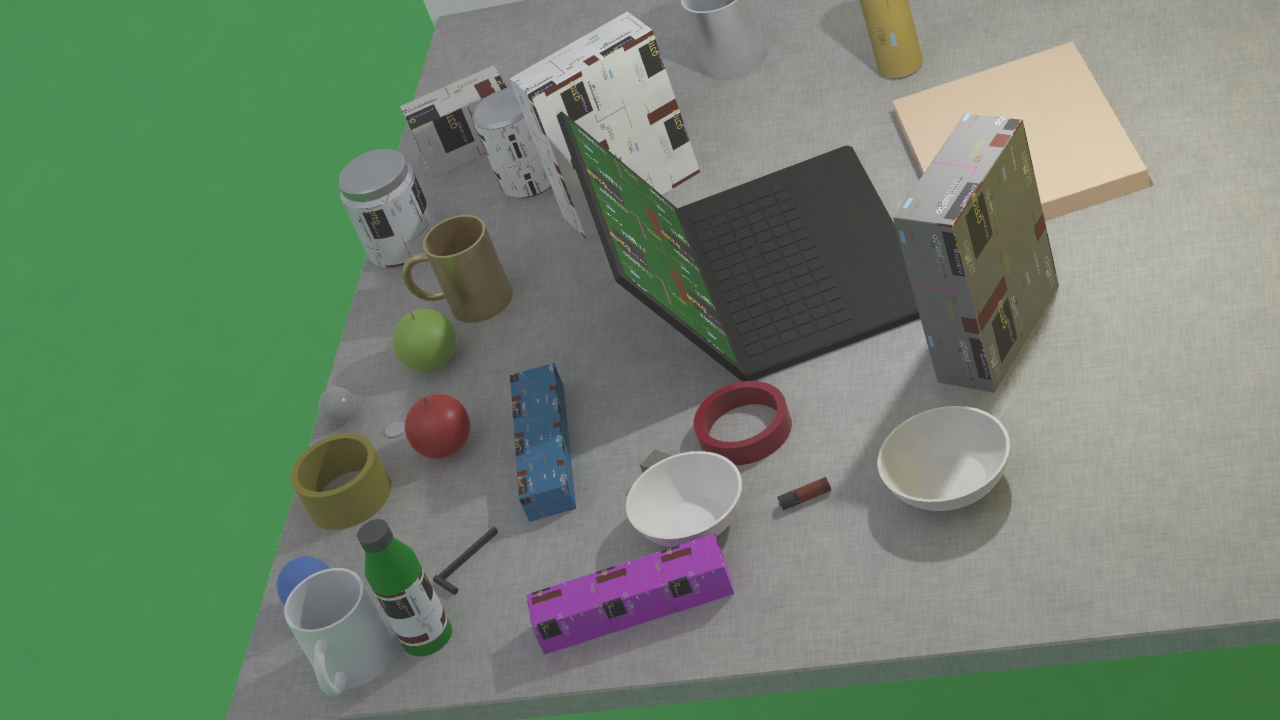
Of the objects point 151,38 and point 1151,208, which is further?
point 151,38

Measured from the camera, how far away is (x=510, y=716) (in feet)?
6.760

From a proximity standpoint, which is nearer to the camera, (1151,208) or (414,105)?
(1151,208)

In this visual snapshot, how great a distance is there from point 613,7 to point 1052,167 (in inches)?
29.47

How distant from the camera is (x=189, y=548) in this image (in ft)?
11.442

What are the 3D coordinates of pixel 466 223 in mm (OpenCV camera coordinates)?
(-190, -150, 2469)

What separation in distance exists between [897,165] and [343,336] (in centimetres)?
64.5

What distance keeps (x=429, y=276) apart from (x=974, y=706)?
886 millimetres

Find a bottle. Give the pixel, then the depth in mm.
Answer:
(403, 590), 2061 mm

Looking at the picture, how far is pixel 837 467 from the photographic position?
214.6cm

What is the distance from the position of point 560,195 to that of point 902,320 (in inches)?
18.21

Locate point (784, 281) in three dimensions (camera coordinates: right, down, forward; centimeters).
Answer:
(15.1, -8.2, 235.5)

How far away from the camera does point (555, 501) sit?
86.52 inches

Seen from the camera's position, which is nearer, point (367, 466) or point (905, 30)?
point (367, 466)

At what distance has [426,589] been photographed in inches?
82.00

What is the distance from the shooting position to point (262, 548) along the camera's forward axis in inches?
135.37

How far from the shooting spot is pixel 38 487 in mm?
3712

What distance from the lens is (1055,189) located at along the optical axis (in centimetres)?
232.2
